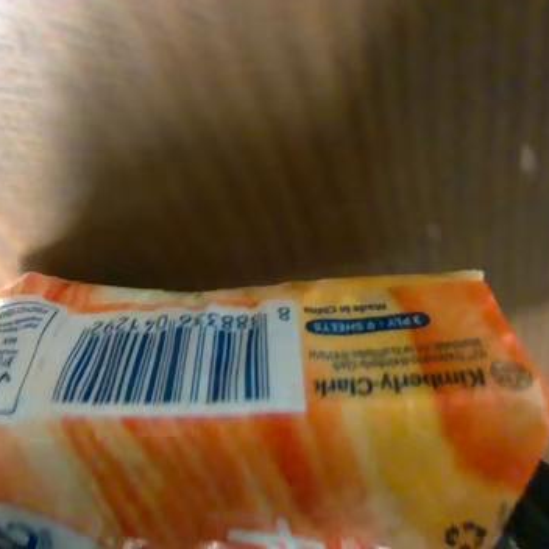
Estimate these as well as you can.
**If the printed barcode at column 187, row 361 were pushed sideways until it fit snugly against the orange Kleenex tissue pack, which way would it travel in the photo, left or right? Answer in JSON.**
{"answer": "right"}

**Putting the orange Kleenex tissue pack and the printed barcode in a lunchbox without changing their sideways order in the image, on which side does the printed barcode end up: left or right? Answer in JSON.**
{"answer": "left"}

